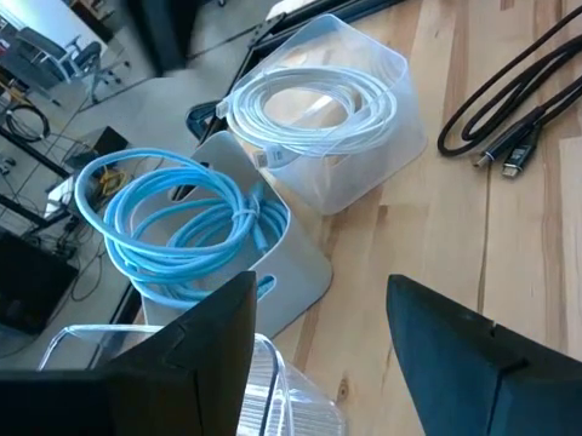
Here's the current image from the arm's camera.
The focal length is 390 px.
**Question:** Does point (11,222) fall at a range of less than 700 centimeters from the camera? Write 1 for yes and 0 for no.
**Answer:** 1

**Question:** Point to the blue coils.
**Answer:** (183,218)

**Question:** Hey, which is nearer the camera, point (505,267) or point (118,250)?
**Answer:** point (505,267)

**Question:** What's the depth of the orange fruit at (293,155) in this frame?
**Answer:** not visible

